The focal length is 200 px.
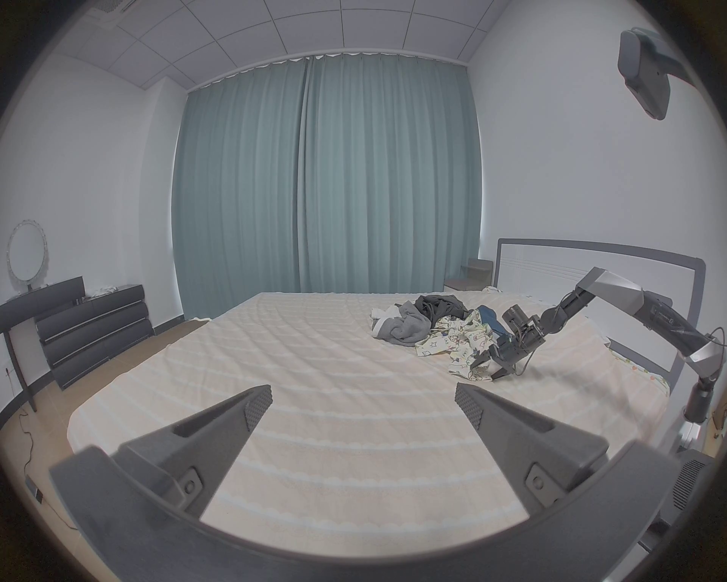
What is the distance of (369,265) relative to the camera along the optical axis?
5.695ft

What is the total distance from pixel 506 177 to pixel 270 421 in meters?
2.03

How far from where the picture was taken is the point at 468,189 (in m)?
1.61

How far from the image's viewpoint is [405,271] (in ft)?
5.74

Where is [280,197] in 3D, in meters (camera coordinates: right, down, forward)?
(-0.736, -0.830, 1.583)

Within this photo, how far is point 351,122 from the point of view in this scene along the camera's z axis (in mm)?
1438

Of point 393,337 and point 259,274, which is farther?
point 259,274

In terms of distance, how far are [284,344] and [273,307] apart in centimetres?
50.2

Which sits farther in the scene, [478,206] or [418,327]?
[478,206]

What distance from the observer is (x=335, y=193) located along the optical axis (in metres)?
1.59

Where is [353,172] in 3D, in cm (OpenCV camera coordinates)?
(-7.8, -102.1, 154.8)

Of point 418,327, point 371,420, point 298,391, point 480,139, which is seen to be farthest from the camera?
point 480,139

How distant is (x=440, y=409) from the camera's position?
387 millimetres

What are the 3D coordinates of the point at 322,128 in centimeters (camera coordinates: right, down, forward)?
(-36.8, -147.2, 144.3)

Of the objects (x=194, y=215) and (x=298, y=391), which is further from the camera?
(x=194, y=215)

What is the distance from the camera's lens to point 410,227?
163.9 centimetres

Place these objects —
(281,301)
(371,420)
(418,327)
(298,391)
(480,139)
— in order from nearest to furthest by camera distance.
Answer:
(371,420)
(298,391)
(418,327)
(281,301)
(480,139)

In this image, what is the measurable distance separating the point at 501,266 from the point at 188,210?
10.163ft

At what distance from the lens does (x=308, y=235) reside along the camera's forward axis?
1666 mm

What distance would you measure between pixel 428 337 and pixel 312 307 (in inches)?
27.46

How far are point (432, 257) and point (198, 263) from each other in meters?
2.44

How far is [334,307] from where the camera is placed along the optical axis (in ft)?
3.71

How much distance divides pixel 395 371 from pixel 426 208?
5.026 feet
